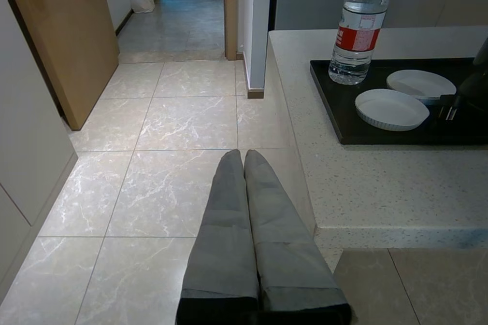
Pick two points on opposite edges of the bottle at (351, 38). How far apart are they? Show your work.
Physical size: about 6.1 cm
Edges: (337, 35), (375, 44)
Size in the image = sqrt((375 - 337)^2 + (44 - 35)^2) = 39 px
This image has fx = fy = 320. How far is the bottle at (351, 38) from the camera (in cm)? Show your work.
Distance = focal length * physical size / size in the image = 320 * 6.1 / 39 = 50.1 cm
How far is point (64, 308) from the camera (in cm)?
115.9
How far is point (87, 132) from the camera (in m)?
2.052
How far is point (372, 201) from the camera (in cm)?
37.1
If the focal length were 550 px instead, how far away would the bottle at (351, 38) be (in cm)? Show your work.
Distance = focal length * physical size / size in the image = 550 * 6.1 / 39 = 86.0 cm
